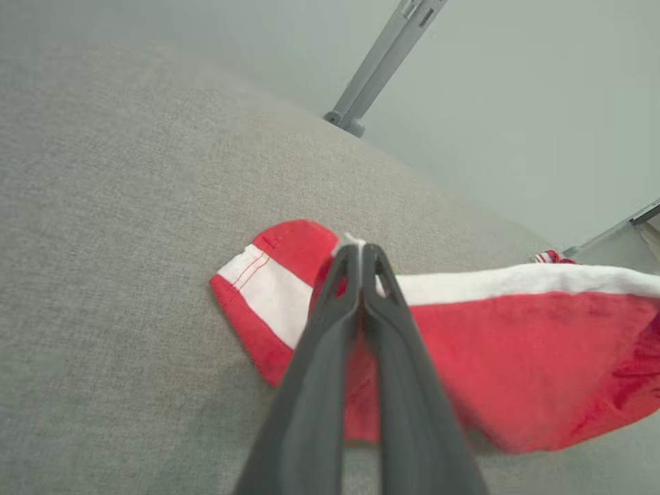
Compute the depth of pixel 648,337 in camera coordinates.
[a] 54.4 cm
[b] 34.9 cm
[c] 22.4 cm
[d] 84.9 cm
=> c
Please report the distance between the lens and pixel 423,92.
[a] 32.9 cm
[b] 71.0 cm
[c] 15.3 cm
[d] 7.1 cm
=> b
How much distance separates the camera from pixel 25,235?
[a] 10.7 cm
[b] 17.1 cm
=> b
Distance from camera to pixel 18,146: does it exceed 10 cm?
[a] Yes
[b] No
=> a
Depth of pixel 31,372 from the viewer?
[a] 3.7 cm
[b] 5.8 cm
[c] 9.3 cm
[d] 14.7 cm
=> d
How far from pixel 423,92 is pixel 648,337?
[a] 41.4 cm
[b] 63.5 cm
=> b
